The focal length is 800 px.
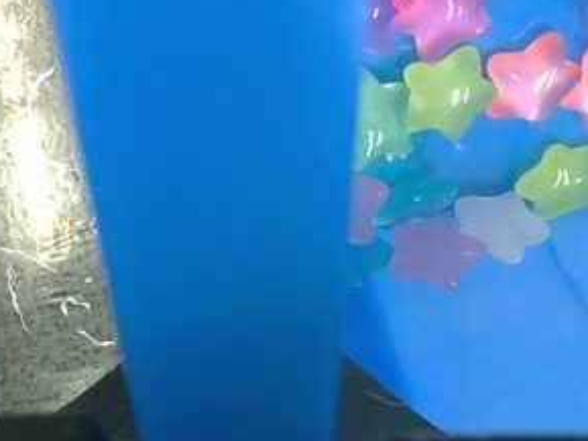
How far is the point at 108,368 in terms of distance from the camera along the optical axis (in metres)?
0.255

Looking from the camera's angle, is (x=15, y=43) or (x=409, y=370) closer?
(x=409, y=370)

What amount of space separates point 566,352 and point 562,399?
0.011m

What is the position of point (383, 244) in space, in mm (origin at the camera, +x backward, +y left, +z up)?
(-179, -20, -5)

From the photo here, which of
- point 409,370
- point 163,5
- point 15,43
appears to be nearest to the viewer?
point 163,5

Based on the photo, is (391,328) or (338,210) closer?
(338,210)

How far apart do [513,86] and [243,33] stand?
141 mm

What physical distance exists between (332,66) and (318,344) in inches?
0.73

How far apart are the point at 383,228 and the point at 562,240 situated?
4.2cm

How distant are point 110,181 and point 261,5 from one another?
0.041ft

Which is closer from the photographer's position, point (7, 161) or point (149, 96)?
point (149, 96)

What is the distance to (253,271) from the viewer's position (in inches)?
1.82

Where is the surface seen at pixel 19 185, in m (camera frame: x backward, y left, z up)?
(-0.219, 0.077, 0.010)

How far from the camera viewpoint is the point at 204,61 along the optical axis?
39 mm

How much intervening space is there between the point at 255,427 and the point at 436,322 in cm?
12.2

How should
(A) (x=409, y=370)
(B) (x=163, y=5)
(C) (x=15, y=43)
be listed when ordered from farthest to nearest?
1. (C) (x=15, y=43)
2. (A) (x=409, y=370)
3. (B) (x=163, y=5)

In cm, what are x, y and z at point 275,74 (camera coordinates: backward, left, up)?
(-3.9, 0.1, 0.7)

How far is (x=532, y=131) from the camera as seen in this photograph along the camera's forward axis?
0.583 ft

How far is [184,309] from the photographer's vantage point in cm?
4.7

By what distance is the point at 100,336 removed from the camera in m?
0.249

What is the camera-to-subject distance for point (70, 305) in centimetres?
24.2

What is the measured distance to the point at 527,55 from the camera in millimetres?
166

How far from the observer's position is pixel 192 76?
3.9 cm
